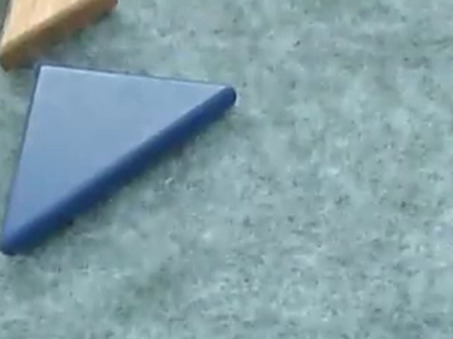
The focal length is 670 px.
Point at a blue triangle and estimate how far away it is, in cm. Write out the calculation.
Position in the image: (97, 126)
Endpoints: (43, 66), (126, 181)
Size in pixels = √((126 - 43)² + (181 - 66)²) = 142 px
Physical size ≈ 3.5 cm
Distance = focal length × physical size / size in pixels = 670 × 3.5 / 142 = 16.5 cm
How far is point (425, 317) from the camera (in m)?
0.155
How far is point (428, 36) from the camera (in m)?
0.180
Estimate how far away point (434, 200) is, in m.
0.164
